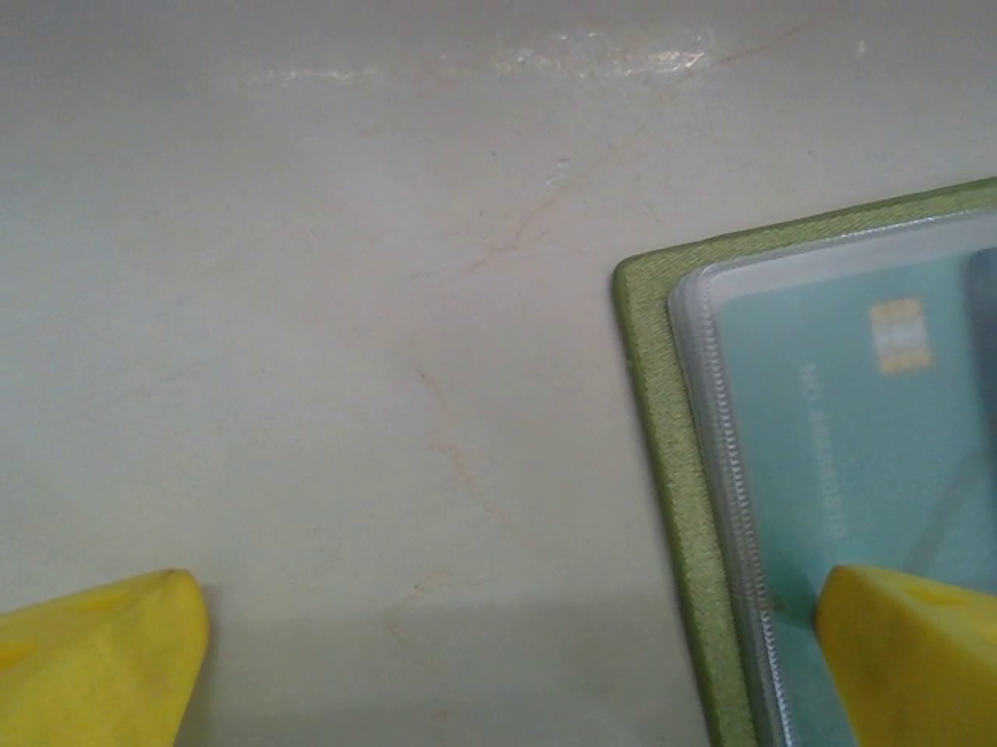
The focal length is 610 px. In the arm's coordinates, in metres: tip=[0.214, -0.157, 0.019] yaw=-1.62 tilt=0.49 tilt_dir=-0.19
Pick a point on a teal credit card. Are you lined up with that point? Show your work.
Teal credit card: at (852, 369)
Spot straight below the gripper: (506, 588)
Gap right in the image: about 0.054 m
Gap up in the image: about 0.035 m
Image right, in the arm's axes = (cos(yaw), sin(yaw)) = (cos(-1.62), sin(-1.62)) = (-0.049, -0.999)
Image up, in the arm's axes = (-sin(yaw), cos(yaw)) = (0.999, -0.049)
Move = gap right * image right + gap up * image up = 0.054 * (-0.049, -0.999) + 0.035 * (0.999, -0.049) = (0.032, -0.056) m
Target = tip + move = (0.214, -0.157) + (0.032, -0.056) = (0.246, -0.213) m
Distance to move = sqrt(0.032^2 + (-0.056)^2) = 0.064 m
Lined up (within 0.02 m)? 0.064 >= 0.02, so no
